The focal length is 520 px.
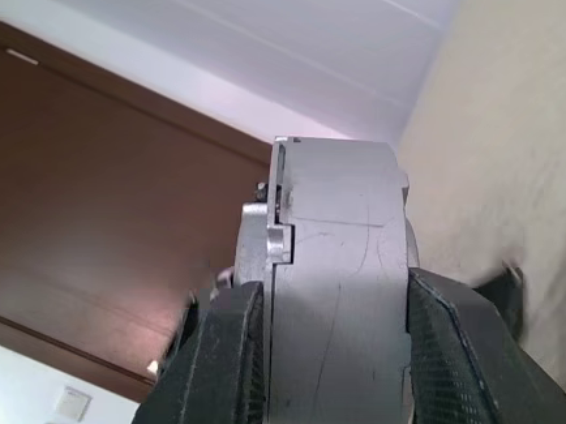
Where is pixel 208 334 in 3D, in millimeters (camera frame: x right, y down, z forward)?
(-11, 18, 75)

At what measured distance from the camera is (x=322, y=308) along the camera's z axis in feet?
0.318

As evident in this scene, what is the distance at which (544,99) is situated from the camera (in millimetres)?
338

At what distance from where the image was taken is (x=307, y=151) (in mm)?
121

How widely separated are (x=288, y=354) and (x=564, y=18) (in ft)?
1.202

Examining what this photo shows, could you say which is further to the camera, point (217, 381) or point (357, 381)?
point (357, 381)

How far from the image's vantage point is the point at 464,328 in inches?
2.88

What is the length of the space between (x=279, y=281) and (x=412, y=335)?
1.06 inches

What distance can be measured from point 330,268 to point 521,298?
0.179m

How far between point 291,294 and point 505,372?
0.138 ft

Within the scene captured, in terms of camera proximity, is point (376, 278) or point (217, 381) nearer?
point (217, 381)

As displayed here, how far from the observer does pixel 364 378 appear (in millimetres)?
97

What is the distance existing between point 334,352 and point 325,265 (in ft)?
0.054

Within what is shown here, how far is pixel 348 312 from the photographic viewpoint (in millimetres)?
97

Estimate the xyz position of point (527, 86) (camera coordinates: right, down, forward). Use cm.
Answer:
(17.7, -9.0, 37.9)

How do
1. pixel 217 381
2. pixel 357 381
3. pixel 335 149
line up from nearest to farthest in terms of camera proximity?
pixel 217 381
pixel 357 381
pixel 335 149

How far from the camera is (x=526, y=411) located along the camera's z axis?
61 millimetres

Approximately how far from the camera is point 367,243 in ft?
0.335

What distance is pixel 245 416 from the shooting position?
0.064m

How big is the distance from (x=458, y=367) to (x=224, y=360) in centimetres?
3.2

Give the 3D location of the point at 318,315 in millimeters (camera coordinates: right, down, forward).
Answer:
(7, 20, 97)

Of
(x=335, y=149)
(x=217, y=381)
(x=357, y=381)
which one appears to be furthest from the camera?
(x=335, y=149)
